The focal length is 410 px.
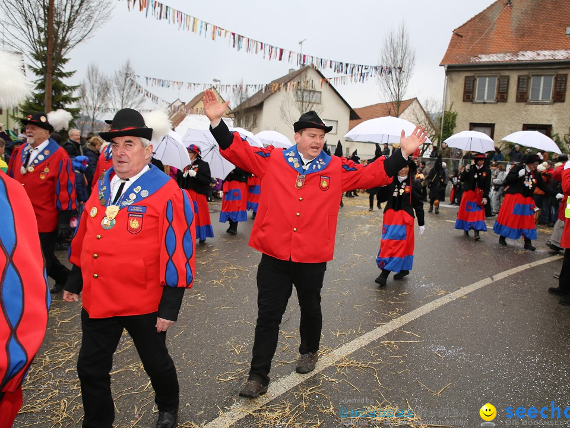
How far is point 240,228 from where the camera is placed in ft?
34.3

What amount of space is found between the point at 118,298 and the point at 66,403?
1248mm

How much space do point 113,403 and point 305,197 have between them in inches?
78.2

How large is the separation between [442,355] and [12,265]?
380 cm

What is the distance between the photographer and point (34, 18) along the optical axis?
11748 mm

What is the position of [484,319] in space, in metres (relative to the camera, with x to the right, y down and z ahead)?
(2.43, 1.28, 4.96)

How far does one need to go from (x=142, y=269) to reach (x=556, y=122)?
30.1m

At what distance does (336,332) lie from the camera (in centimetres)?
451

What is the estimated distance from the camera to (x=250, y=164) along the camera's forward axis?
11.4 feet

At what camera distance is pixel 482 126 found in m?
27.9

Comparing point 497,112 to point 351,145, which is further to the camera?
point 351,145

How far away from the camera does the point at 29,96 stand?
1874 mm

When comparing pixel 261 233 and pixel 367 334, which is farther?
pixel 367 334

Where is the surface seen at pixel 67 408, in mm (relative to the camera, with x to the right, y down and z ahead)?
(-1588, 1424, 3073)

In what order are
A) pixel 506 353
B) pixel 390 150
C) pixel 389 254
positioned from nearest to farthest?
pixel 506 353 < pixel 389 254 < pixel 390 150

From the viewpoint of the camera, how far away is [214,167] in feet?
27.3

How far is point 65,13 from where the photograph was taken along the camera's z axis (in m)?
12.2

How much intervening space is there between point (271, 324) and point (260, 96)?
3767 centimetres

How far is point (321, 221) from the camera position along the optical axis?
3.43m

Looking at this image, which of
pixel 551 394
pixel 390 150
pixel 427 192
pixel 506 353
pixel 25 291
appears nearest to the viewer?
pixel 25 291

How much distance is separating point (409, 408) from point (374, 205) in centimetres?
1381

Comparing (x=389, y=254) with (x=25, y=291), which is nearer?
(x=25, y=291)

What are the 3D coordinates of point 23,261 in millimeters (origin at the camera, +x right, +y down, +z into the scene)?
(-884, 162, 1423)
